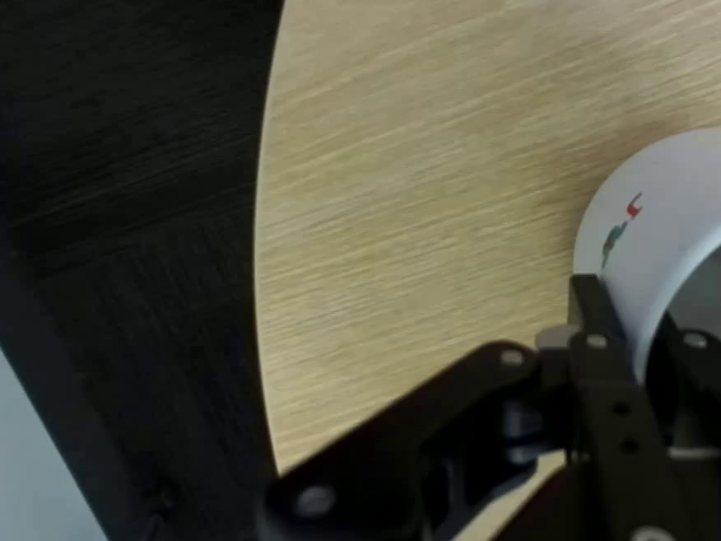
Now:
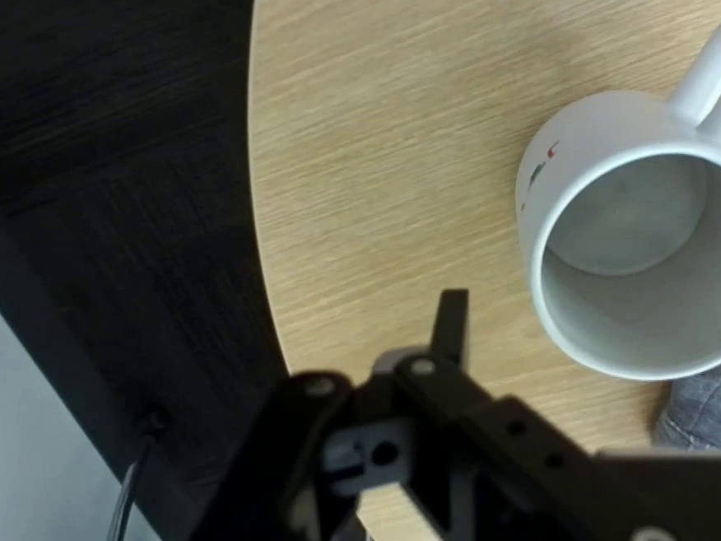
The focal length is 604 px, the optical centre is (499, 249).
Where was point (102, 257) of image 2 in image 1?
[126, 322]
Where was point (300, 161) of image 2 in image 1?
[314, 261]
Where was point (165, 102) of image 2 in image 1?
[200, 168]
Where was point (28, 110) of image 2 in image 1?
[67, 173]
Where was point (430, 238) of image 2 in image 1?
hidden
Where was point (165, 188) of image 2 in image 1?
[194, 254]
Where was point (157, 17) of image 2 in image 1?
[200, 85]
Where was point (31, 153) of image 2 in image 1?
[66, 215]
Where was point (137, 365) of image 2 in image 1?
[151, 436]
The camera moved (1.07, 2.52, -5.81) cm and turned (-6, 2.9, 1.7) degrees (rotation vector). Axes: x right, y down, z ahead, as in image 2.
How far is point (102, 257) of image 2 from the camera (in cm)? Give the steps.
Same point in image 1: (126, 322)
Lens distortion: small
With the camera's turn undone = (126, 322) rotated by (6, -2.9, -1.7) degrees = (87, 271)
Disparity in x = 87 - 102 = -15 px
Pixels from centre = 87 - 499 = -412 px
Depth = (focal length * move right - pixels from centre * move ahead) / disparity = (604 * 1.07 - (-412) * (-5.81)) / (-15) = (646.28 - 2393.72) / (-15) = -1747.44 / (-15) = 116.5 cm
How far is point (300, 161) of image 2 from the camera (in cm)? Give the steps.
Same point in image 1: (314, 261)
Lens distortion: small
With the camera's turn undone = (314, 261) rotated by (6, -2.9, -1.7) degrees = (279, 203)
Disparity in y = 203 - 161 = 42 px
Pixels from centre = 203 - 249 = -46 px
Depth = (focal length * move down - pixels from centre * move ahead) / disparity = (604 * 2.52 - (-46) * (-5.81)) / 42 = (1522.08 - 267.26) / 42 = 1254.82 / 42 = 29.9 cm
